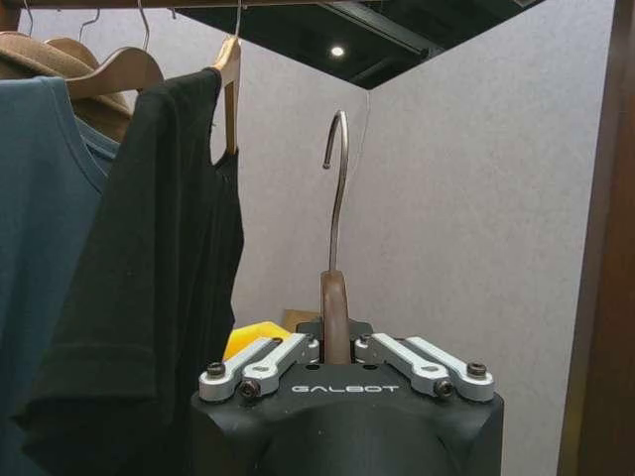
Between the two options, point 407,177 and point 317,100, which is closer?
point 407,177

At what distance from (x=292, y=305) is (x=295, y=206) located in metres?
0.569

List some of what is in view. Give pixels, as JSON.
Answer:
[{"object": "hook", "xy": [340, 169]}]

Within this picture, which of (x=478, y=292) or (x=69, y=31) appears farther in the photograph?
(x=69, y=31)

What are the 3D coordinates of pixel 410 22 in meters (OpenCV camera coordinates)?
(0.994, -2.243, 3.969)

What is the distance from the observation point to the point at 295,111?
2.185 meters

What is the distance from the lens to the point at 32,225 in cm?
35.0

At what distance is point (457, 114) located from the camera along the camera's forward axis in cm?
156.7

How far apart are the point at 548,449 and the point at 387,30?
3.763 meters

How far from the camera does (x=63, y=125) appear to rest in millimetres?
362

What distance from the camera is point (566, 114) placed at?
3.709 feet

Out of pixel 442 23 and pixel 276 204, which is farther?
pixel 442 23

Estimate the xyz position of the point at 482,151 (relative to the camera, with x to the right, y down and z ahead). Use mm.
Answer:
(610, -321, 1395)

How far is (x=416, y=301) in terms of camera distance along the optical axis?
1507 millimetres

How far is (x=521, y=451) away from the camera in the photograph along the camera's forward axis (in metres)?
1.085

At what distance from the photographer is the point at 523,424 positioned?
1.090 meters

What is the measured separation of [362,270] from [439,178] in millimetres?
571

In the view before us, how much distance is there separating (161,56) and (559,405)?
6.705 feet
